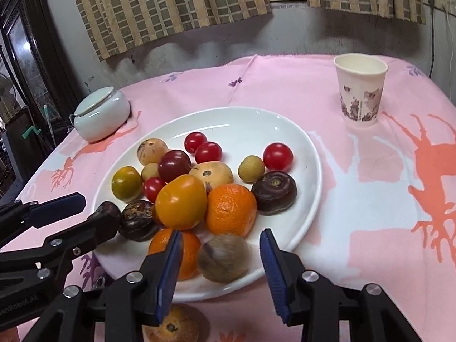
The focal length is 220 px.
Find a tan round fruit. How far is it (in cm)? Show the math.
Pixel: (252, 167)
Edges: (241, 179), (261, 159)
Size in the image = sqrt((261 - 241)^2 + (179 - 159)^2) = 28 px
Real size: about 2.8 cm
Distance from the camera = focal length * real size / size in the image = 220 * 2.8 / 28 = 22.0 cm
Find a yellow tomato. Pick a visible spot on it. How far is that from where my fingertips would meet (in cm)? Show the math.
Where the fingertips would meet: at (224, 240), depth: about 12.9 cm
Yellow tomato: at (180, 205), depth: about 15.2 cm
Ahead = object depth - fingertip depth = 15.2 - 12.9 = 2.3 cm
Right of the fingertips: about -3.0 cm
Down from the fingertips: about -1.9 cm
Total distance = sqrt(ahead^2 + right^2 + down^2) = sqrt(2.3^2 + (-3.0)^2 + (-1.9)^2) = 4.2 cm
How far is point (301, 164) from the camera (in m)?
0.211
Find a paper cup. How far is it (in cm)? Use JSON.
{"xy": [361, 74], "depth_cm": 18.7}
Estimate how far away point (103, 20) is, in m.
0.788
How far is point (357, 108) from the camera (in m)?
0.228
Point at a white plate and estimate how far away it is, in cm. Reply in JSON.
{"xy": [242, 130], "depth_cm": 28.0}
